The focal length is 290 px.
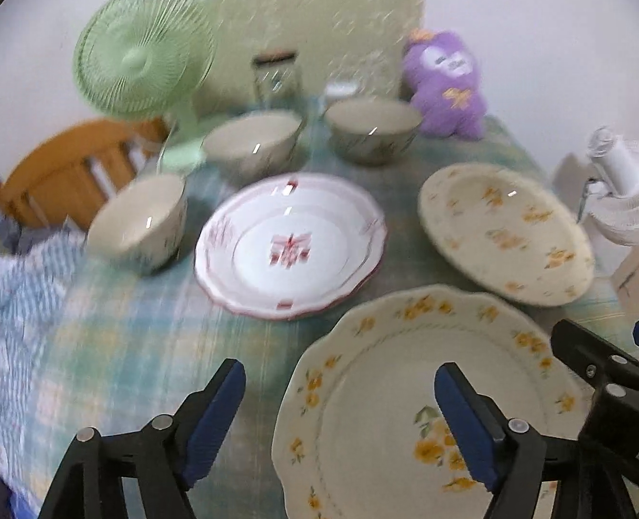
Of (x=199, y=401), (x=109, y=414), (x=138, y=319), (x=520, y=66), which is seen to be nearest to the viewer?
(x=199, y=401)

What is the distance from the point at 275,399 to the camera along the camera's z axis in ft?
0.649

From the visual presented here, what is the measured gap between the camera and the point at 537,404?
151 millimetres

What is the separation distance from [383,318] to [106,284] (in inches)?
12.63

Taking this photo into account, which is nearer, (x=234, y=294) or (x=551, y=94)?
(x=234, y=294)

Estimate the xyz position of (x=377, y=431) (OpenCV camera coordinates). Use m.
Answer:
(0.039, 0.117, 0.172)

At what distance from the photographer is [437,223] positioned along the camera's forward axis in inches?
9.86

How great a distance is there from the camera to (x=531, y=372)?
165mm

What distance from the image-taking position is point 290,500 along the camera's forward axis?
0.120 metres

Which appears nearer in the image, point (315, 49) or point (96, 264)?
point (96, 264)

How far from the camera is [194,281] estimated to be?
0.914 feet

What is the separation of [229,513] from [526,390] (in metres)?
0.236

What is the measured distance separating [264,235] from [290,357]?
13.3 centimetres

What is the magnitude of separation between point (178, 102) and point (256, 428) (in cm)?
42.5

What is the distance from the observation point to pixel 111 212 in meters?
0.275

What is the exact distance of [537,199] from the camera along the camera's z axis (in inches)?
11.06

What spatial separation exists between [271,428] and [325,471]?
0.177 feet

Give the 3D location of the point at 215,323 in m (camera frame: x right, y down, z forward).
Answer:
(-0.092, 0.055, 0.244)

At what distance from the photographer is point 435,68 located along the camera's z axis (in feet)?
1.242

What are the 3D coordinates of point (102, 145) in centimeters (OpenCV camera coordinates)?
(-55.1, -30.2, 55.5)

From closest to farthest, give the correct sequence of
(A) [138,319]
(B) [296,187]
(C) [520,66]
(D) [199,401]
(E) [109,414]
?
(D) [199,401] < (E) [109,414] < (A) [138,319] < (B) [296,187] < (C) [520,66]

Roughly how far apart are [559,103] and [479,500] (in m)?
0.767

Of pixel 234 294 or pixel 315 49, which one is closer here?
pixel 234 294
